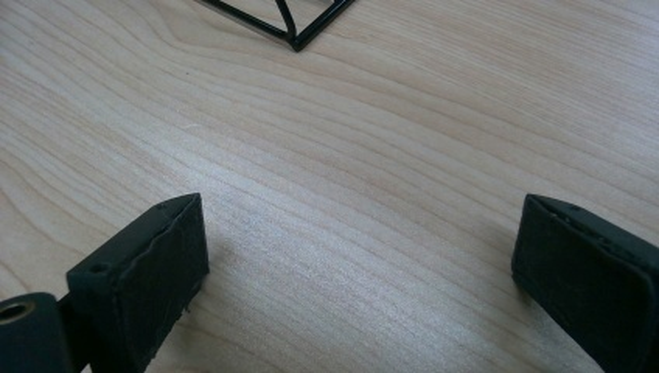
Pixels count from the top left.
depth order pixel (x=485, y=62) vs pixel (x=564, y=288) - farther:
Pixel (x=485, y=62)
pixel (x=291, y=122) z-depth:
0.12 meters
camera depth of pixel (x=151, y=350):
0.06 meters
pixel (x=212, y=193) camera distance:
0.11 meters
